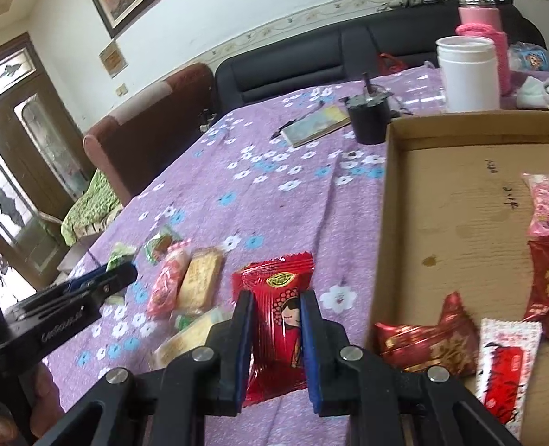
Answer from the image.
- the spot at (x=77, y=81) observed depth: 223.0 centimeters.
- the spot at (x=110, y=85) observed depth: 215.7 centimeters.
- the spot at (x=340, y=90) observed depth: 50.4 centimeters.
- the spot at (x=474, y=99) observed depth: 26.7 centimeters.
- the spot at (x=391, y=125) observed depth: 27.1 centimeters.
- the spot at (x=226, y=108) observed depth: 159.1 centimeters.
